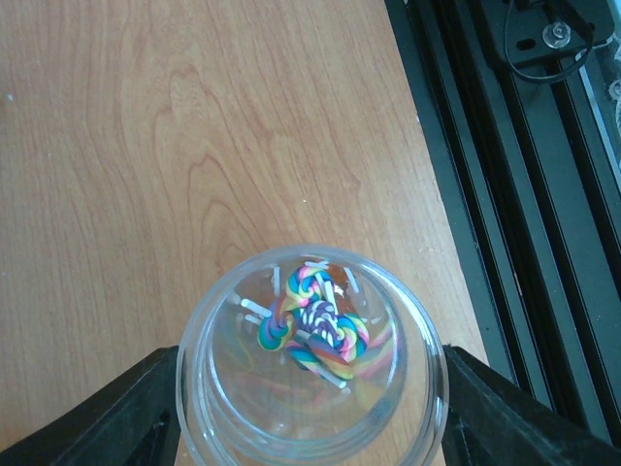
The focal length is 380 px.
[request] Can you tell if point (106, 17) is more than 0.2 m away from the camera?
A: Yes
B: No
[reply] A
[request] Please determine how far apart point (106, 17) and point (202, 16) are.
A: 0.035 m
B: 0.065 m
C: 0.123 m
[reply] B
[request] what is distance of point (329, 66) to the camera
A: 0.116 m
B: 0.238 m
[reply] B
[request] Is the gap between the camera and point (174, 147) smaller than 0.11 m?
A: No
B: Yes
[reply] A
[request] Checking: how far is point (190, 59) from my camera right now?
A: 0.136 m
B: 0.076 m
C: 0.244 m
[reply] C
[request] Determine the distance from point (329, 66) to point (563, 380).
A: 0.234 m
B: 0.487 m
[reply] A
